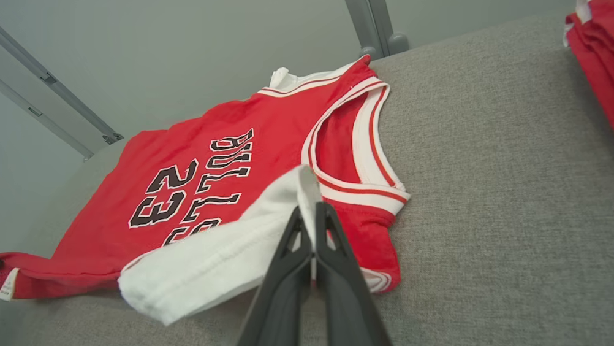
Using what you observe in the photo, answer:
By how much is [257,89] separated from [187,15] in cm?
22.4

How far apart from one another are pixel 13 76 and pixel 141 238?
1.022m

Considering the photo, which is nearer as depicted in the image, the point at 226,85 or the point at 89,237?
the point at 89,237

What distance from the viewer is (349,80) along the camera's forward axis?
0.306 meters

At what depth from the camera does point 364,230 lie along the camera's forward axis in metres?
0.181

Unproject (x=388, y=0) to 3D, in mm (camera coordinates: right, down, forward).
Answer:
(154, -325, 586)

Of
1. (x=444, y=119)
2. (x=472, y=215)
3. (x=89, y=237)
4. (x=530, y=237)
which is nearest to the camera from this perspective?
(x=530, y=237)

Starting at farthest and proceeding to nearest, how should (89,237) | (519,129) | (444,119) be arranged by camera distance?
1. (89,237)
2. (444,119)
3. (519,129)

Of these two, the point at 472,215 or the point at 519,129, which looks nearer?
the point at 472,215

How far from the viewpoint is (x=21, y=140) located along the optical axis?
34.96 inches

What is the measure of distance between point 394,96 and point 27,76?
1.192 meters

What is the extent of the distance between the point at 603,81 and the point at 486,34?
0.512 ft

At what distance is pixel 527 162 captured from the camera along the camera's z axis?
179mm

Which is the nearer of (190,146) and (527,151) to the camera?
(527,151)

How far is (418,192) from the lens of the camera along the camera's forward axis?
19.7cm

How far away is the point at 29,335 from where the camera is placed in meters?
0.306

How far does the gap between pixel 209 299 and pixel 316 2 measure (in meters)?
0.623

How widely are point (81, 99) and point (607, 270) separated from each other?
4.261ft

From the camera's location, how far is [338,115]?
0.949 ft

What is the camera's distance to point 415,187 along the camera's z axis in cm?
20.2

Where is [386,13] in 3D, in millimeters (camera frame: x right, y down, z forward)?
(154, -309, 600)

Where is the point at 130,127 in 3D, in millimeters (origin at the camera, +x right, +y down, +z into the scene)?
(-620, -161, 1063)

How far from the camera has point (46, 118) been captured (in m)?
0.958
